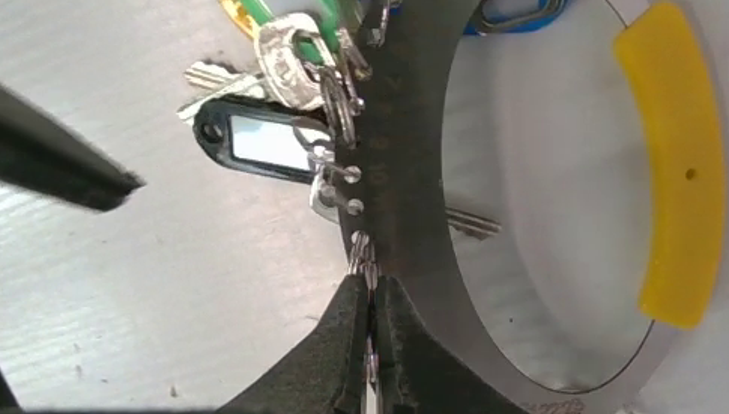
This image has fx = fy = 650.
1. Depth reading at the spot at pixel x=657, y=154?
15.5 cm
2. Depth reading at the spot at pixel x=217, y=235?
20.0 cm
3. Depth reading at the spot at pixel x=364, y=291?
13.0 cm
4. Depth reading at the spot at pixel x=18, y=86?
20.1 cm
5. Depth reading at the spot at pixel x=50, y=83?
19.8 cm
6. Depth reading at the spot at pixel x=562, y=104?
16.2 cm
